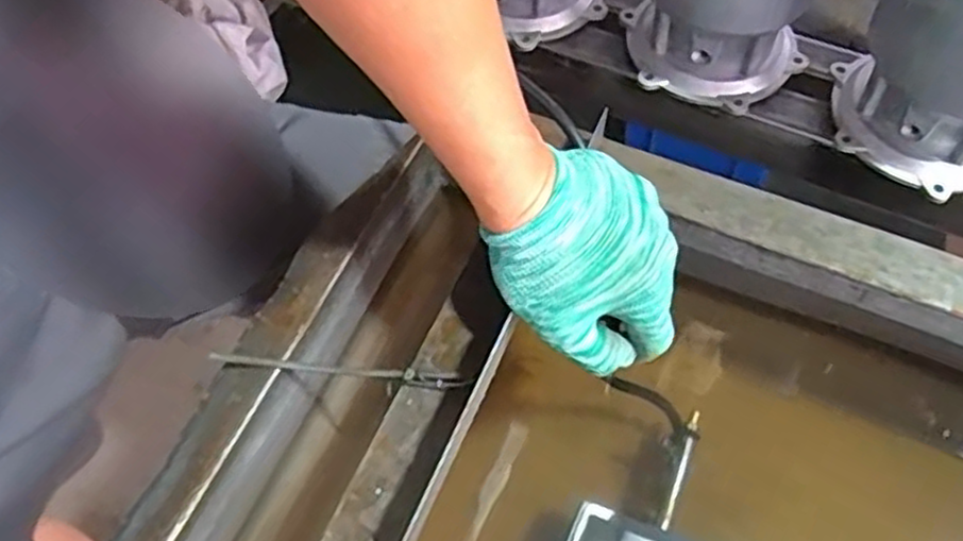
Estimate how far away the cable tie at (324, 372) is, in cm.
44.1
